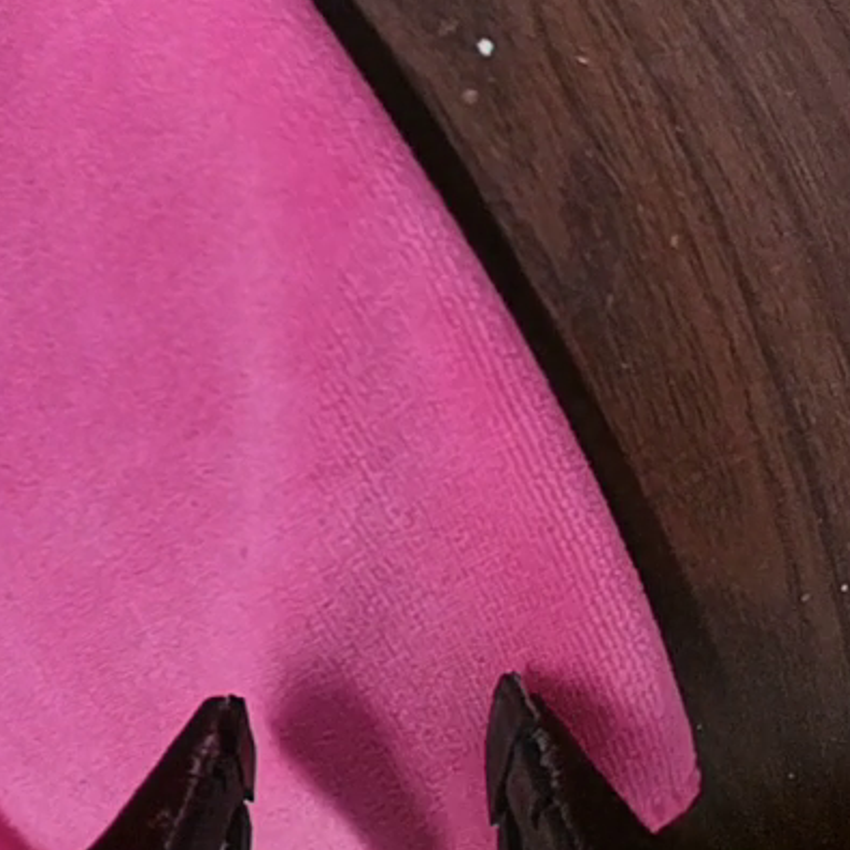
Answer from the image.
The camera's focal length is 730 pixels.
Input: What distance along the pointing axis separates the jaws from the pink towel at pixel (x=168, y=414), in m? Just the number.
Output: 0.038
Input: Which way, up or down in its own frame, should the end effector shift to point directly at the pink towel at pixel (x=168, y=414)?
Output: up
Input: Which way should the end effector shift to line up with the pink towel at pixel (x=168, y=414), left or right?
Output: left
